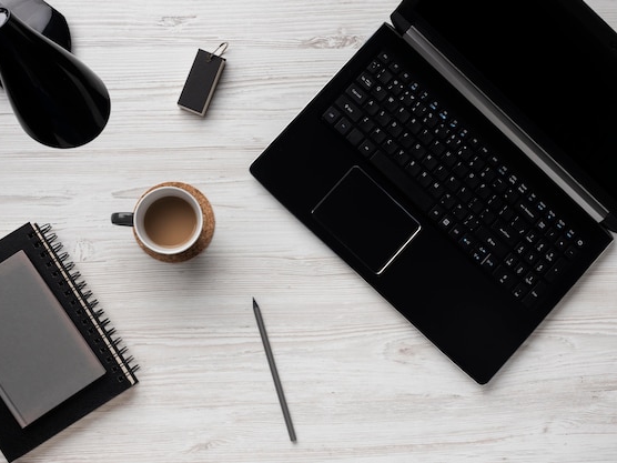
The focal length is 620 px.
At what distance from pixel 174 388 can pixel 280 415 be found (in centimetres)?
14

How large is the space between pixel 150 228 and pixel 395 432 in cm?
41

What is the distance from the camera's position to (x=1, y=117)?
0.80 metres

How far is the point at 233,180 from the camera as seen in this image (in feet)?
2.67

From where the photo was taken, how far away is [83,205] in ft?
2.63

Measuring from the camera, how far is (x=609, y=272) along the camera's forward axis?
0.83 meters

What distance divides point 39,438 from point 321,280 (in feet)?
1.30

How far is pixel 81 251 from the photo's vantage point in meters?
0.80

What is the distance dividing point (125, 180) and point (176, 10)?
9.2 inches

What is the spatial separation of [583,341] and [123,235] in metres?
0.62

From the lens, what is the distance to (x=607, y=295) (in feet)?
2.73

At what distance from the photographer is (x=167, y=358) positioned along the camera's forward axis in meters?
0.79

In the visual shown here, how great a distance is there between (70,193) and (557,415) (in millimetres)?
697

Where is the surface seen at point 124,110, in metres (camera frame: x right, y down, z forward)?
(-0.24, -0.16, 0.81)

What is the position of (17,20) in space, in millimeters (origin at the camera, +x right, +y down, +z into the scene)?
(-242, -175, 520)

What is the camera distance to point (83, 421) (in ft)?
2.58

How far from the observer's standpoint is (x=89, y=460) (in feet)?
2.58

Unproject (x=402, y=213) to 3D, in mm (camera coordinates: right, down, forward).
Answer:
(122, -23, 807)
